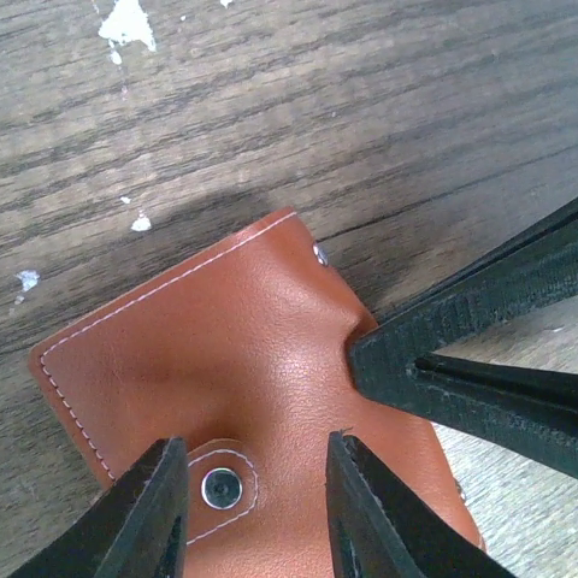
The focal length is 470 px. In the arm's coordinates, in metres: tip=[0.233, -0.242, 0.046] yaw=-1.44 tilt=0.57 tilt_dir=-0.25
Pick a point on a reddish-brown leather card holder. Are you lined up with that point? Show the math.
Reddish-brown leather card holder: pixel (222, 355)
Where the gripper would land: (240, 445)
Offset right in the picture ≈ -0.004 m
Offset up in the picture ≈ 0.022 m
Picture right, in the arm's axes = (cos(yaw), sin(yaw)) = (cos(-1.44), sin(-1.44)) = (0.130, -0.991)
Picture up, in the arm's axes = (-sin(yaw), cos(yaw)) = (0.991, 0.130)
Move = offset right × picture right + offset up × picture up = -0.004 × (0.130, -0.991) + 0.022 × (0.991, 0.130) = (0.021, 0.007) m
New position = tip + move = (0.233, -0.242) + (0.021, 0.007) = (0.254, -0.235) m
Distance to move = √(0.021² + 0.007²) = 0.022 m
Lined up (within 0.02 m)? 0.022 ≥ 0.02, so no
